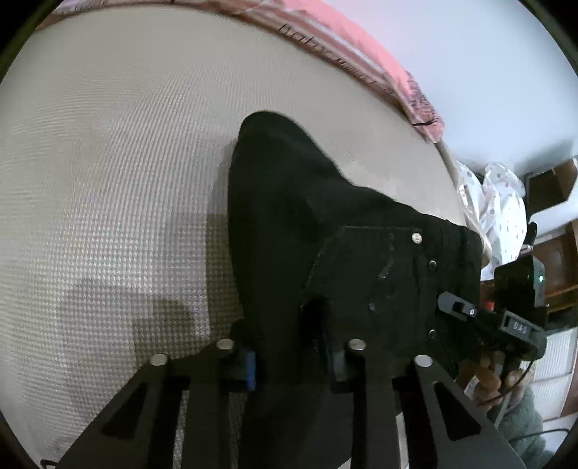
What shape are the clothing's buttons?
Round
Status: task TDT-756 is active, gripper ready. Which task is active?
TDT-756
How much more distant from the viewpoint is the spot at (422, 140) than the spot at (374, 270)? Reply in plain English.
The depth of the spot at (422, 140) minus the depth of the spot at (374, 270) comes out to 30.1 centimeters.
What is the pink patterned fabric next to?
The top edge of the beige checked surface
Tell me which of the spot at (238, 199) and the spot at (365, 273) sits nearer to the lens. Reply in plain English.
Between the spot at (238, 199) and the spot at (365, 273), the one that comes first in depth is the spot at (238, 199).
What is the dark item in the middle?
It is a black piece of clothing with buttons.
